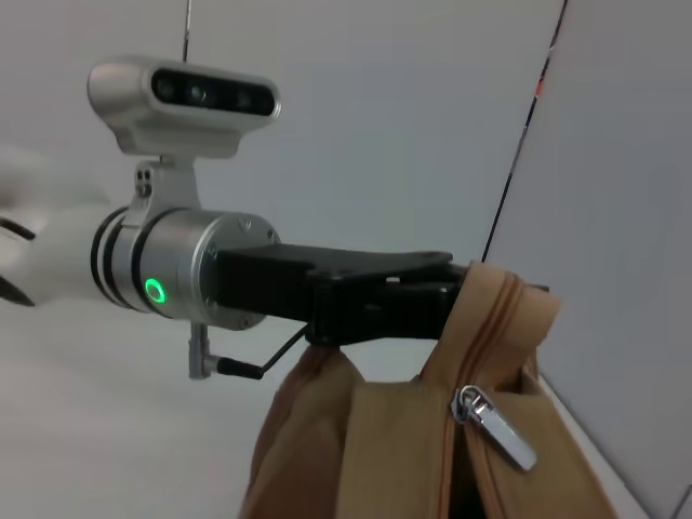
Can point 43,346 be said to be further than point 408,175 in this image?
No

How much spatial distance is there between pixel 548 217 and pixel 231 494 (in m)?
0.46

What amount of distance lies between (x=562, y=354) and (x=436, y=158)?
27.2cm

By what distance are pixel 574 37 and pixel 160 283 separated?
0.59 meters

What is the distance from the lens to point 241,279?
0.27 meters

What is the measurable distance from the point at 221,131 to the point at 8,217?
138 millimetres

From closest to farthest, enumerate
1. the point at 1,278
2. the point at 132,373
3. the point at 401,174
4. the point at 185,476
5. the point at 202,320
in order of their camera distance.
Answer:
1. the point at 202,320
2. the point at 1,278
3. the point at 185,476
4. the point at 132,373
5. the point at 401,174

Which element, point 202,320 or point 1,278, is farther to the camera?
point 1,278

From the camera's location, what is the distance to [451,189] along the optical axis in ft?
2.69

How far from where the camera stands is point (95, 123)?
2.273 ft

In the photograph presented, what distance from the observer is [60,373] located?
0.56 meters

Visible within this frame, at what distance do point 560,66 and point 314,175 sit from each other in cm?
30.3

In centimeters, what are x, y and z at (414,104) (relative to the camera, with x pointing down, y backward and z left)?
(-18.1, -75.7, -7.1)

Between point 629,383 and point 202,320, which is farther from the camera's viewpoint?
point 629,383

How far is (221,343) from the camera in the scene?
2.152ft

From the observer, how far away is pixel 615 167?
64.3cm

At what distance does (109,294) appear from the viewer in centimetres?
32.0

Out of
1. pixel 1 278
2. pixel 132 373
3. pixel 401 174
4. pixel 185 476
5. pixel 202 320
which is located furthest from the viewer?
pixel 401 174

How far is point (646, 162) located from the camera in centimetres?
60.6

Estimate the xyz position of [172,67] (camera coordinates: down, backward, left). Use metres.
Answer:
(-0.086, -0.294, 0.081)

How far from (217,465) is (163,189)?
0.883 ft

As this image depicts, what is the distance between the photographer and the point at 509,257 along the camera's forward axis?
2.646 feet

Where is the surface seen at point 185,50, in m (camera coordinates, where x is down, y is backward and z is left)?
(-0.215, -0.673, 0.171)
